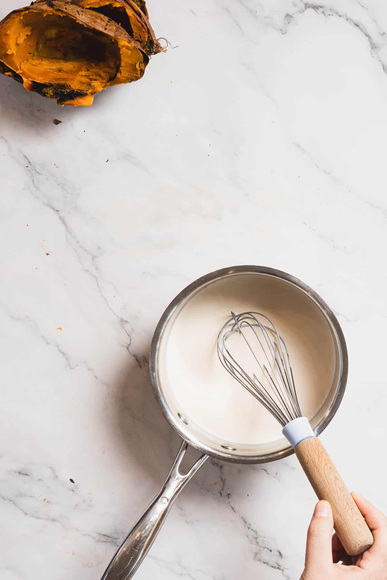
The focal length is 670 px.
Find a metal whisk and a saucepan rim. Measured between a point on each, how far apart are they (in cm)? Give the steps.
Metal whisk: at (291, 416), depth ~ 54.1 cm
Saucepan rim: at (193, 291), depth ~ 54.6 cm
Gap in the image plane ~ 12.9 cm
Depth gap = 54.6 - 54.1 = 0.5 cm
Straight-line distance = sqrt(gap in the image plane**2 + depth gap**2) = sqrt(12.9**2 + 0.5**2) = 12.9 cm
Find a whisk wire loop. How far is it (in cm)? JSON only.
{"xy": [263, 362], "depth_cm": 58.6}
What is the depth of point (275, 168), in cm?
61.6
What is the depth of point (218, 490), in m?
0.599
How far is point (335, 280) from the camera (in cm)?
60.9
